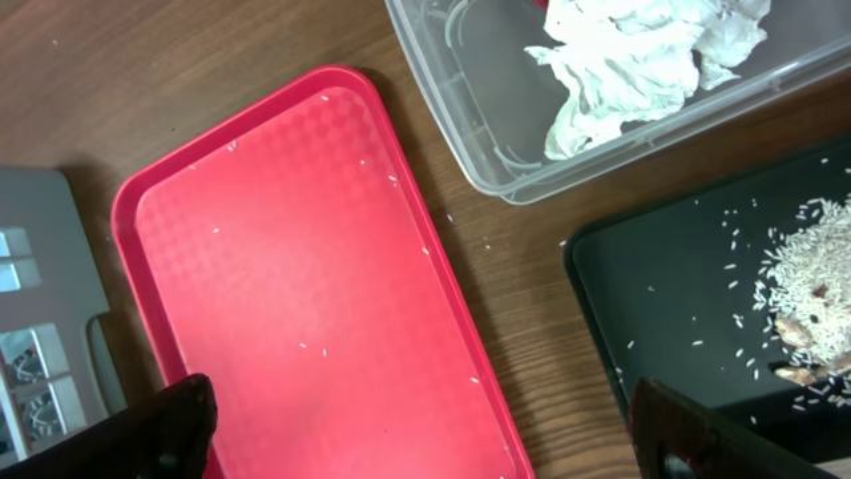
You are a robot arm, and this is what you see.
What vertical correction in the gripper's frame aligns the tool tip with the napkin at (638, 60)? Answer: 6.0 cm up
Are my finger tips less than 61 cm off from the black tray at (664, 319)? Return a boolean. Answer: True
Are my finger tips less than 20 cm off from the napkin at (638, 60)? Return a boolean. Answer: False
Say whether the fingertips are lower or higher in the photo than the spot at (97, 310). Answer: Lower
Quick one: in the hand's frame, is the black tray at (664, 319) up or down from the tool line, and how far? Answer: 11.5 cm down
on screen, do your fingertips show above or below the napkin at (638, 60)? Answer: Below
